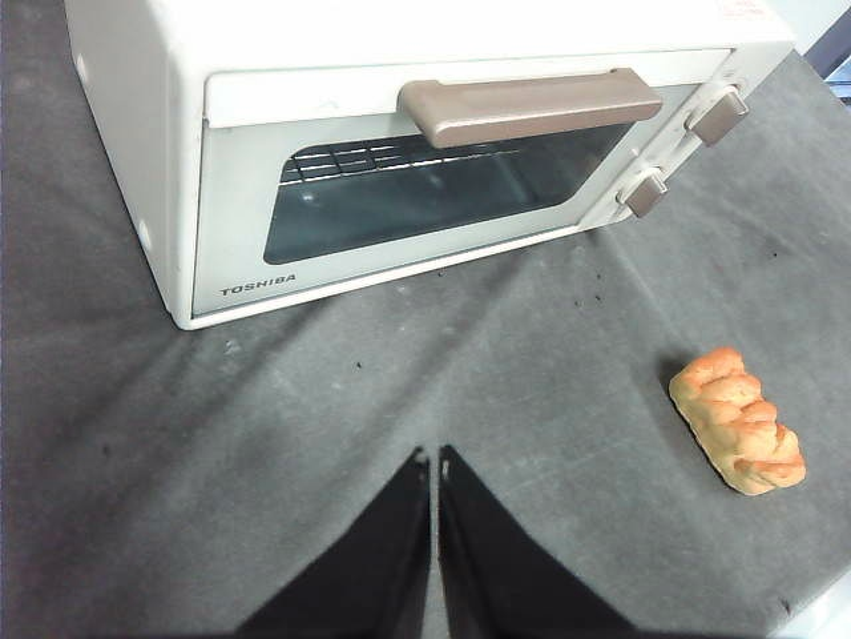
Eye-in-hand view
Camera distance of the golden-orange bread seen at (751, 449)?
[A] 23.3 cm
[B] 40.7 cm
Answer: B
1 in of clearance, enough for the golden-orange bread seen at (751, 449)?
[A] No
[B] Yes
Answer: A
